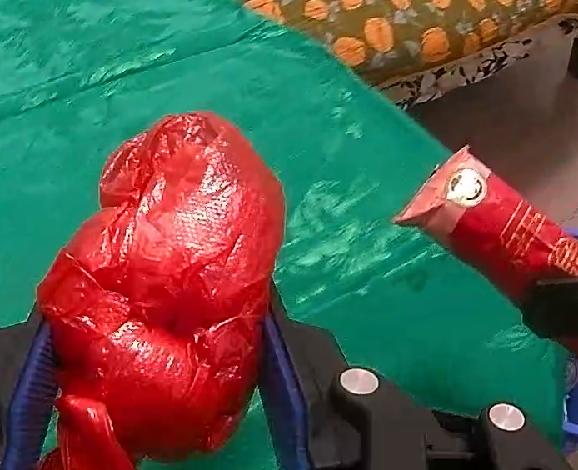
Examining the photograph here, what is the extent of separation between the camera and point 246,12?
0.437m

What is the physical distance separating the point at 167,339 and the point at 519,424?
66mm

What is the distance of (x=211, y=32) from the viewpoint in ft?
1.341

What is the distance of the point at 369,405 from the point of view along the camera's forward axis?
0.081 meters

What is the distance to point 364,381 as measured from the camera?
0.285 ft

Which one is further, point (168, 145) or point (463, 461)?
point (168, 145)

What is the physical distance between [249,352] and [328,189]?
0.199 metres

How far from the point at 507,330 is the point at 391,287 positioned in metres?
0.064

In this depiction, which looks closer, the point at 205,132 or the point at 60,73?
the point at 205,132

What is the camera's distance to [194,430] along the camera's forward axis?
0.091m

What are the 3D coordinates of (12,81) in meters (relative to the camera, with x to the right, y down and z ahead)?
(-0.230, -0.128, 0.371)

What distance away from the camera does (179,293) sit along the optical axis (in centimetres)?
9.7

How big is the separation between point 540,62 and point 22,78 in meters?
1.297

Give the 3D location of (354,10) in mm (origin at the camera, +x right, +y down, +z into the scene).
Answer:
(90, -265, 576)

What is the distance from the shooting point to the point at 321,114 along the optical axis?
1.099 ft

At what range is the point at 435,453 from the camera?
0.077 metres

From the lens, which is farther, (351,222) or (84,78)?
(84,78)

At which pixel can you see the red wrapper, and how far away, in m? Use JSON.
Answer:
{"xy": [529, 240], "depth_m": 0.148}
